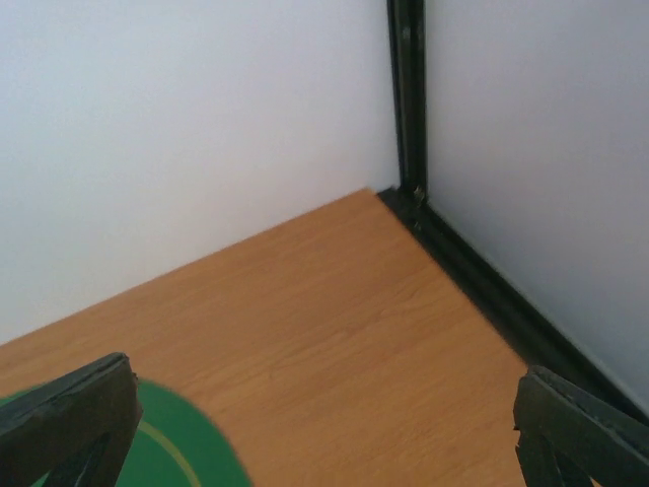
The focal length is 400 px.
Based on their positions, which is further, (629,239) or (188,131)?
(188,131)

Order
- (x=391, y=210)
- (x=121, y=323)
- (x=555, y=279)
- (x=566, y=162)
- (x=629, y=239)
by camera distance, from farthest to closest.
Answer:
(x=391, y=210) → (x=121, y=323) → (x=555, y=279) → (x=566, y=162) → (x=629, y=239)

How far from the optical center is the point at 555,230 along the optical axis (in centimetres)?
34.9

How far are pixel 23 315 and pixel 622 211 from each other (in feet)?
1.99

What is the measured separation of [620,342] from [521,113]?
0.21 m

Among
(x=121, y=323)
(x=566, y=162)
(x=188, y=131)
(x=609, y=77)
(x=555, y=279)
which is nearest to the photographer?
(x=609, y=77)

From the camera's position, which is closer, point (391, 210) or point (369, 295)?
point (369, 295)

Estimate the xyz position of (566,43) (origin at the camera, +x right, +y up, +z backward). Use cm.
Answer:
(15.9, 13.2, -25.9)

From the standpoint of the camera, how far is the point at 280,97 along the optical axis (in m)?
0.42

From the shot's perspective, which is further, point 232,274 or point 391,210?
point 391,210

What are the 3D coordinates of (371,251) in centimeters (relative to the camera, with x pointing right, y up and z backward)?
(5.4, -1.0, -46.3)

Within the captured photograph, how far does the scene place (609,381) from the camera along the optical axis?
1.107ft

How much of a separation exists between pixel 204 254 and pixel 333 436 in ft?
0.94

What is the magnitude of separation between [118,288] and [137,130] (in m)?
0.22

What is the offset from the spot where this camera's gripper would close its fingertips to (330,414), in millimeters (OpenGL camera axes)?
(3, -115, -247)

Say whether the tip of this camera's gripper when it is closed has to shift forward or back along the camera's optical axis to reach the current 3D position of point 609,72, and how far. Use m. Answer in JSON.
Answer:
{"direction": "forward", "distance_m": 0.145}

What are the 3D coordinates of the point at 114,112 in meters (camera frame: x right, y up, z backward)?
(-0.194, 0.120, -0.362)

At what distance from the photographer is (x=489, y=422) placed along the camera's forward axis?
1.028 feet

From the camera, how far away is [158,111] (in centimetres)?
37.8

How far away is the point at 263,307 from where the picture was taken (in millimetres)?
436

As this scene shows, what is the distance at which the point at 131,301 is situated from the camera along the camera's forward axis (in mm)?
482

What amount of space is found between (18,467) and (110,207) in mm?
412

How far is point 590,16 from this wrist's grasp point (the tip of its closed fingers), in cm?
27.2

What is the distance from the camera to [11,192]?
372mm

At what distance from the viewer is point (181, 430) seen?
356 millimetres

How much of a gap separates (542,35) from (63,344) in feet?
1.82

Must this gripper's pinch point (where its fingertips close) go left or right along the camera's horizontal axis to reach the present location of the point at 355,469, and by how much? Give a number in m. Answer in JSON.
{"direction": "right", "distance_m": 0.023}
